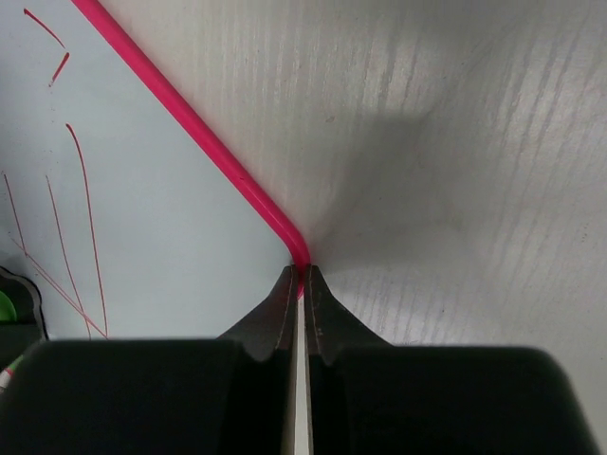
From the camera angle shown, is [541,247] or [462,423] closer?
[462,423]

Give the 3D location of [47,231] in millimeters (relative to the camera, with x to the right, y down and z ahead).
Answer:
(-139, 0, 198)

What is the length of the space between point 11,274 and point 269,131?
0.655ft

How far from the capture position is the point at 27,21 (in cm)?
15.0

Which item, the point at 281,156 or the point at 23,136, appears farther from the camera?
the point at 23,136

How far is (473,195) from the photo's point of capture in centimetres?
11.8

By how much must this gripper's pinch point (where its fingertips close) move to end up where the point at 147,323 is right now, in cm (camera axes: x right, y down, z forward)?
(-8.4, 3.2, 5.0)

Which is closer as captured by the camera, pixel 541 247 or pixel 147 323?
pixel 541 247

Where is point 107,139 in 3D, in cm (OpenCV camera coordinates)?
(-8.5, -4.0, 15.8)

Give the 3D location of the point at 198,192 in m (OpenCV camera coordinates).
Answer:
(-0.044, -0.016, 0.152)

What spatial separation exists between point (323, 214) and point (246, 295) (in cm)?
5.6

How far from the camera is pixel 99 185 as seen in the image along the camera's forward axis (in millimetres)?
170

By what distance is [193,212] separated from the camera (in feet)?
0.517

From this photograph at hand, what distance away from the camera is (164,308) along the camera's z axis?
190 mm

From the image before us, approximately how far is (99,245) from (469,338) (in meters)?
0.177

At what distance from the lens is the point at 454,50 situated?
0.341ft

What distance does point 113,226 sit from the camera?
178 millimetres

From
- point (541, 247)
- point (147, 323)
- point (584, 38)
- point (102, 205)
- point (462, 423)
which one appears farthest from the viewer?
point (147, 323)

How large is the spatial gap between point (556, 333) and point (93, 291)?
0.219 m

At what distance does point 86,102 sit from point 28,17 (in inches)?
1.51

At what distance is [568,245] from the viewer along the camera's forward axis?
0.375ft

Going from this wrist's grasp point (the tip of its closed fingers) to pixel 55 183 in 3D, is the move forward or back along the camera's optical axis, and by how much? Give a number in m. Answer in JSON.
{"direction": "forward", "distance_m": 0.031}

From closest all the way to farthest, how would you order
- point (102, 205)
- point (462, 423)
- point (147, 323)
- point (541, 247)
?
1. point (462, 423)
2. point (541, 247)
3. point (102, 205)
4. point (147, 323)

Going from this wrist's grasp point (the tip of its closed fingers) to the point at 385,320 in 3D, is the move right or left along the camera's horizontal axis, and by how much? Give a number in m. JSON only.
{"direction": "right", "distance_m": 0.034}

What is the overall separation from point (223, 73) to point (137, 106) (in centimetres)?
4.2

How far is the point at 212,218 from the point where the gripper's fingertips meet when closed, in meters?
0.044

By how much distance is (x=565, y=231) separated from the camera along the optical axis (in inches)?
4.45
